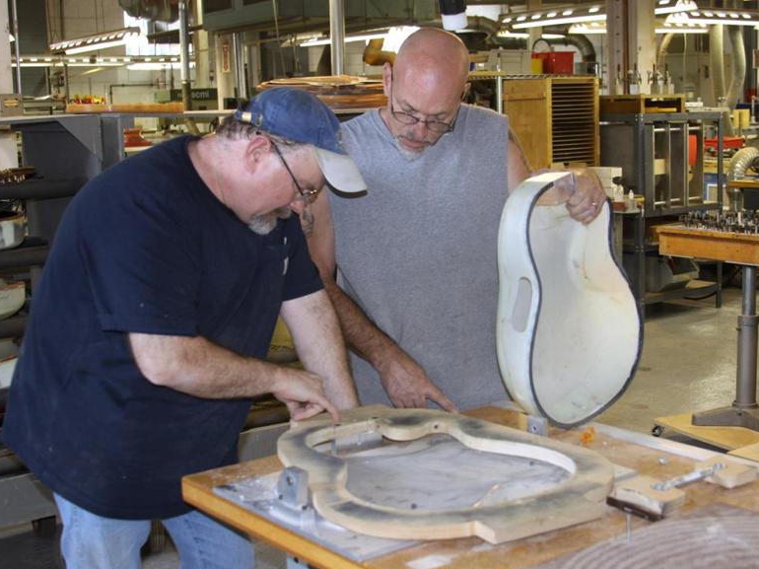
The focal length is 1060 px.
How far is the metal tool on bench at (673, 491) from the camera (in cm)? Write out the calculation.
Edge pixels: (608, 504), (757, 473)
True span ≈ 19.2 cm
Span in pixels = √((757 - 608)² + (504 - 473)²) = 152 px
Depth = focal length × true span / span in pixels = 1060 × 19.2 / 152 = 133.9 cm
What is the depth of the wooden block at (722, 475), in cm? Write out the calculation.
Edge pixels: (695, 463), (755, 480)
True span ≈ 8.2 cm
Span in pixels = √((755 - 695)² + (480 - 463)²) = 62 px
Depth = focal length × true span / span in pixels = 1060 × 8.2 / 62 = 140.2 cm
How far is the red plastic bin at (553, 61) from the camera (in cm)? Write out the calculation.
Edge pixels: (532, 63), (574, 63)
True span ≈ 26.7 cm
Span in pixels = 574 - 532 = 42 px
Depth = focal length × true span / span in pixels = 1060 × 26.7 / 42 = 673.9 cm
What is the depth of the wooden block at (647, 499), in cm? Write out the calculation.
Edge pixels: (615, 482), (681, 505)
True span ≈ 8.7 cm
Span in pixels = √((681 - 615)² + (505 - 482)²) = 70 px
Depth = focal length × true span / span in pixels = 1060 × 8.7 / 70 = 131.7 cm
